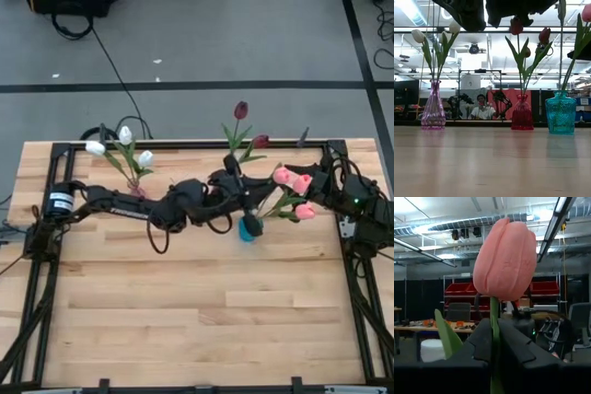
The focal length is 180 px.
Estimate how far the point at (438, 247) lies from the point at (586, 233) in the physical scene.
They're about 3.56 m apart.

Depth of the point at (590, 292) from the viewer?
About 5.07 m from the camera.

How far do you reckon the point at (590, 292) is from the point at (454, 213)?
roughly 4.12 m

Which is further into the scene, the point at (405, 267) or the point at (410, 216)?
I'd go with the point at (405, 267).

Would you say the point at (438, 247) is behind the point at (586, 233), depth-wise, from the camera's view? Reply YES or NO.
YES

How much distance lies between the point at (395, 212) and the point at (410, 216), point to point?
The distance is about 0.31 m.

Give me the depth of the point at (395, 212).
I'd say 3.60 m.

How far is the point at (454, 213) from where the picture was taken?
The camera is 3.84 m from the point at (454, 213).

